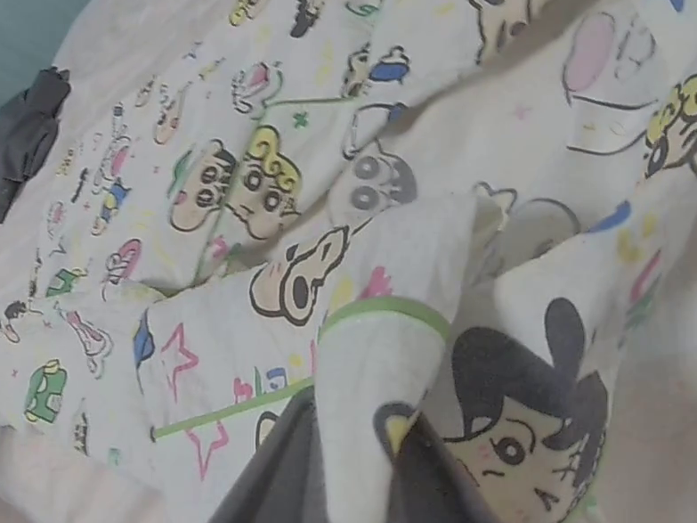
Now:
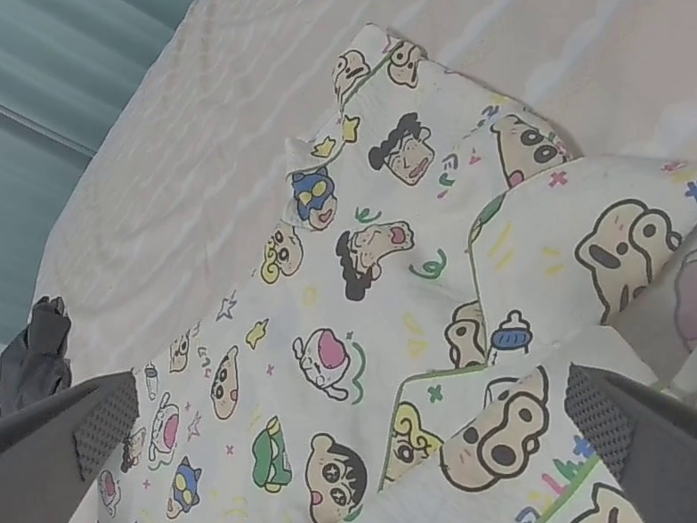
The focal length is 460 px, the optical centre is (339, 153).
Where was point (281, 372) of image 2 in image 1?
[216, 98]
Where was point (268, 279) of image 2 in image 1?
[234, 21]
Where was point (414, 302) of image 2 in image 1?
[338, 32]
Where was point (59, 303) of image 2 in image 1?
[65, 73]
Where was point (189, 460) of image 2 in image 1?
[122, 181]
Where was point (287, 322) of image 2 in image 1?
[236, 58]
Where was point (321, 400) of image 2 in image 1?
[236, 119]
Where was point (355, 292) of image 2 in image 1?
[299, 30]
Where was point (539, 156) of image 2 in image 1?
out of view
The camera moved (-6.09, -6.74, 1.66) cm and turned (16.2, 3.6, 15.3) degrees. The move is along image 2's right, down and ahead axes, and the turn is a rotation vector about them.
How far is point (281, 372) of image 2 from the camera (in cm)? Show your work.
In image 1: (216, 98)
Lens distortion: too large to triangulate
Estimated depth ≈ 27.8 cm
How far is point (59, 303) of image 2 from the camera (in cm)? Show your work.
In image 1: (65, 73)
Lens distortion: too large to triangulate
Estimated depth ≈ 85.8 cm
